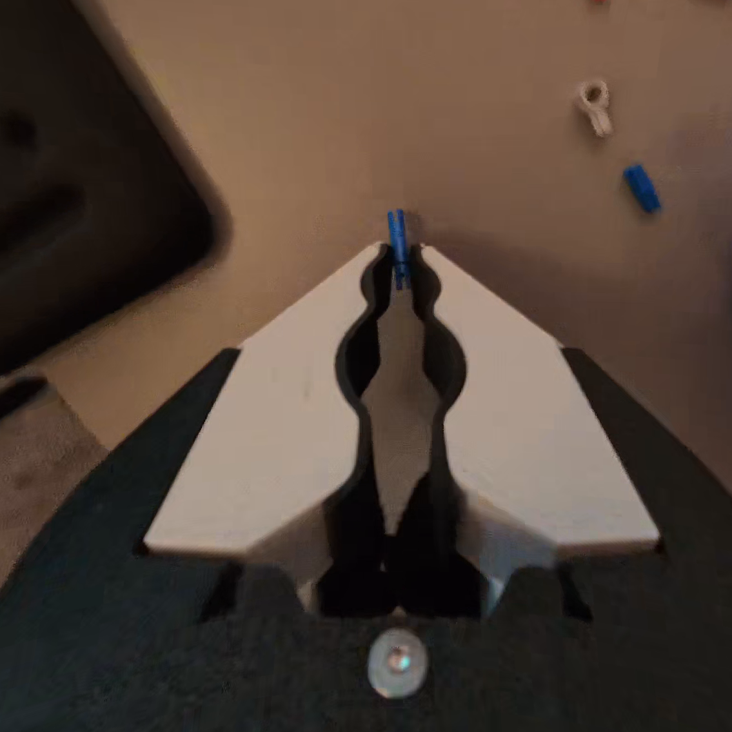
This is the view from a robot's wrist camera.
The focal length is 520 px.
Operator: Compute the depth of the spot at (415, 563) in camera coordinates. Measure in cm. Reply in plain English.
Robot: The distance from the camera to the spot at (415, 563) comes out to 21.3 centimeters.
Operator: Not the pixel distance, the real one: how far is the spot at (303, 568) from the spot at (258, 124) in cm? Reply in plain English.
Robot: The distance from the spot at (303, 568) to the spot at (258, 124) is 12.9 centimeters.
Operator: Which is the far one, the spot at (303, 568) or the spot at (258, 124)? Reply in plain English.
Robot: Between the spot at (258, 124) and the spot at (303, 568), the one that lies farther from the camera is the spot at (258, 124).
